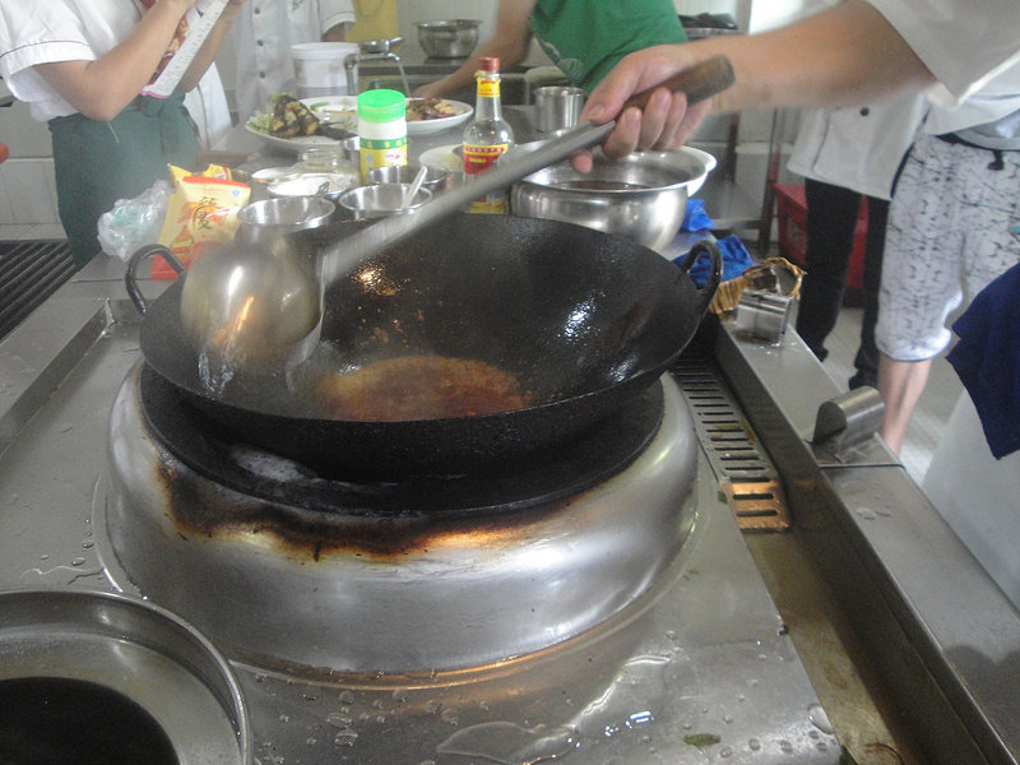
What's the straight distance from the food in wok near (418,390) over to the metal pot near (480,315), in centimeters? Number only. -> 11.7
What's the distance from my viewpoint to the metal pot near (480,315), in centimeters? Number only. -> 84.1
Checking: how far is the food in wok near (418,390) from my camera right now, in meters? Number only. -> 0.755
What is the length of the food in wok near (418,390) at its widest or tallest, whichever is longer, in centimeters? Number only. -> 15.6
